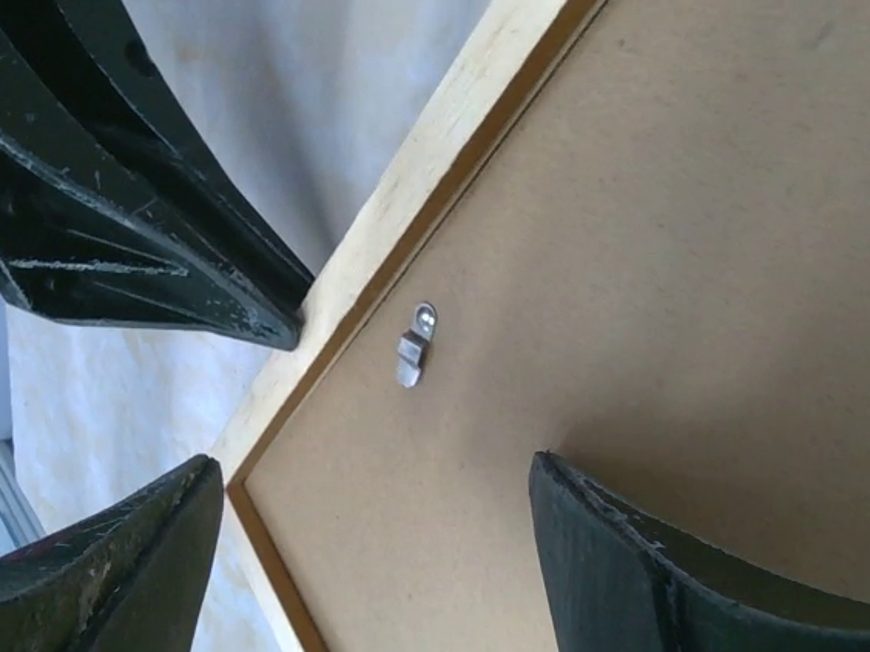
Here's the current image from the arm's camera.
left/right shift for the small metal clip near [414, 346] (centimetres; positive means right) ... +0.9
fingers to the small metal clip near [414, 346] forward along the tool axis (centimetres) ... 3.6
